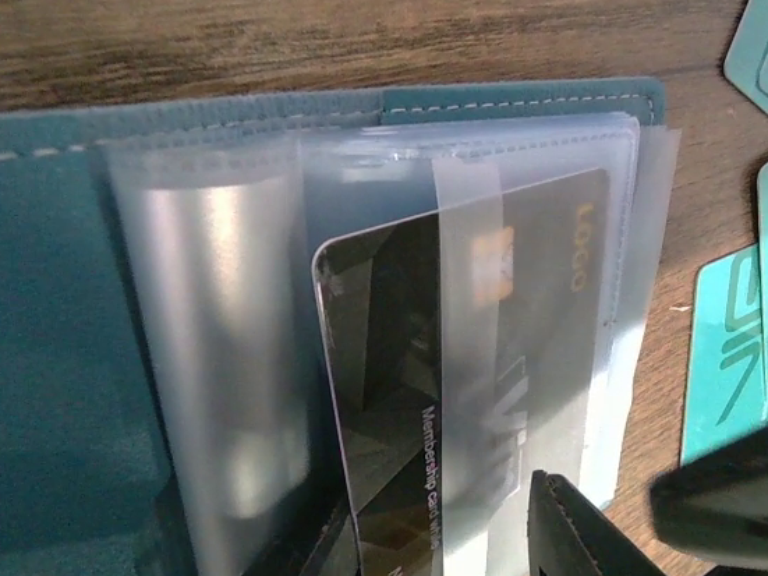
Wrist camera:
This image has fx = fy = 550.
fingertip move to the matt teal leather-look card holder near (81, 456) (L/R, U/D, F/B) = left: 5cm / up: 2cm / back: 2cm
